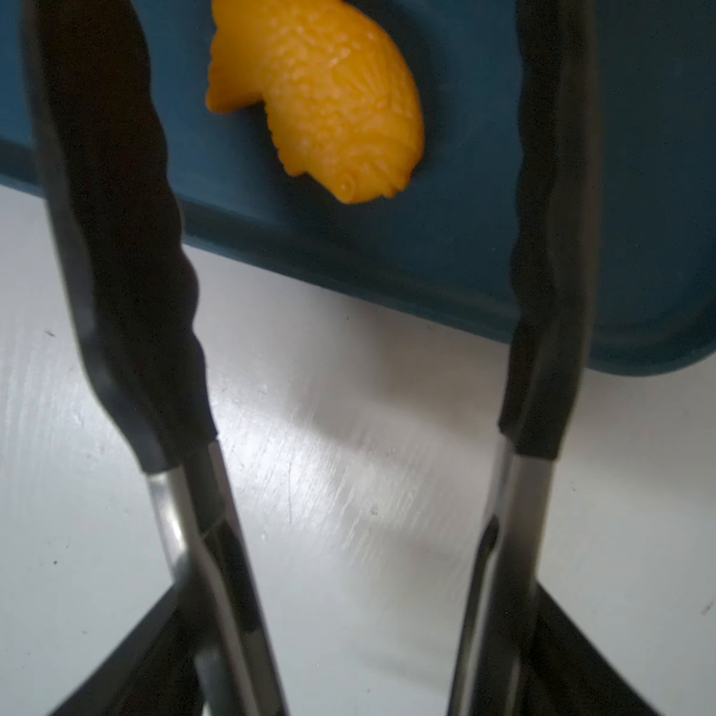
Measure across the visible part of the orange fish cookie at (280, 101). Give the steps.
Physical size ≈ 5.5 cm
Endpoints: (206, 101), (419, 101)
Apparent size = 419 - 206 = 213 px
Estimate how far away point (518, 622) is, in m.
0.06
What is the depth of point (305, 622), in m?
0.15
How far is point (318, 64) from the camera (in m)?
0.09
